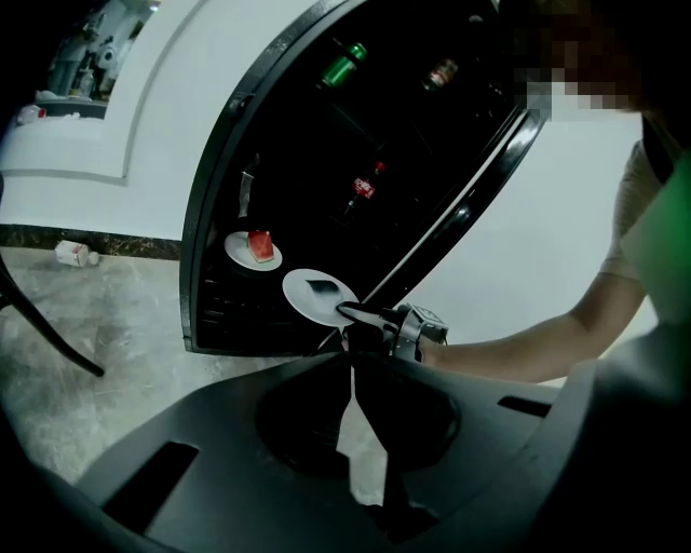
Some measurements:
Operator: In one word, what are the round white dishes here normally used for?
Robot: Serving
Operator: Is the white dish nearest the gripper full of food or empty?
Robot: It looks empty.
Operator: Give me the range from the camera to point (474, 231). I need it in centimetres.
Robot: 26.4 cm.
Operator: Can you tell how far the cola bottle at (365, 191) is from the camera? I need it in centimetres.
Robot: 35.0 cm.
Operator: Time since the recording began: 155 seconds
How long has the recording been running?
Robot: The recording has been running for 155 seconds.
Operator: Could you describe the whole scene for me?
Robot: A gripper reaches toward a white plate on a dark surface that also holds drinks and a second plate with something red on it. A person's arm comes in from the right, and their face is blurred out. Pale walls and a grey floor surround the dark furniture.
